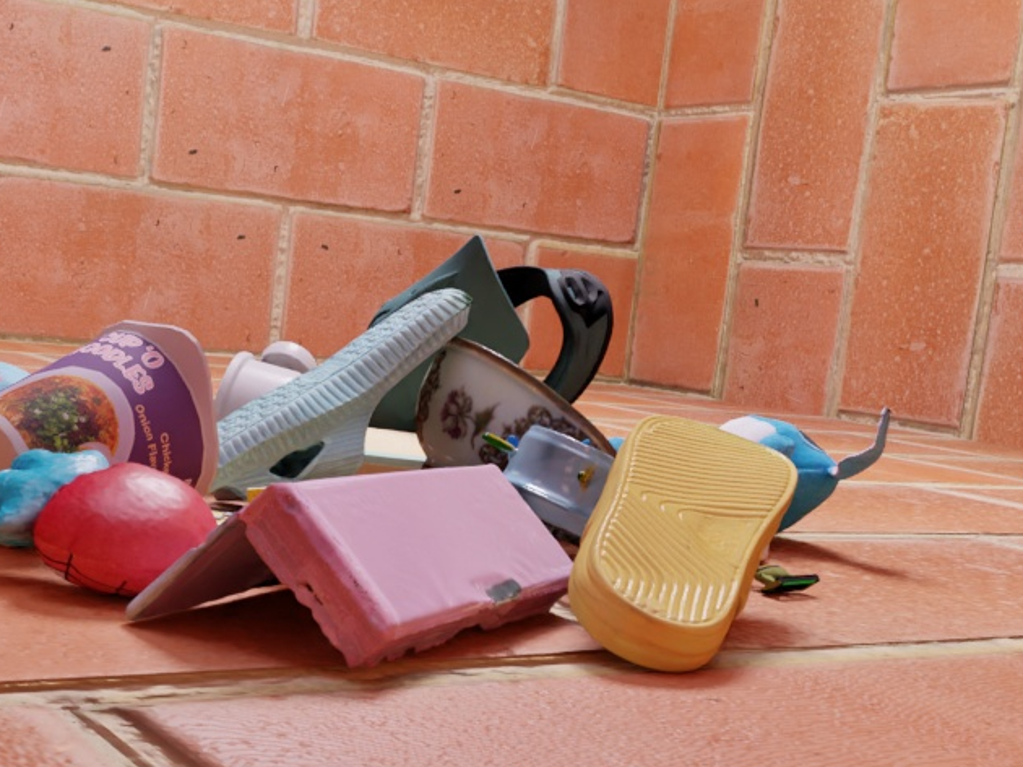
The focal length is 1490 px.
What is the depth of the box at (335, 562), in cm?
75.6
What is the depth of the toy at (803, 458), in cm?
115.5
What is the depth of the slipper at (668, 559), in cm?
81.8
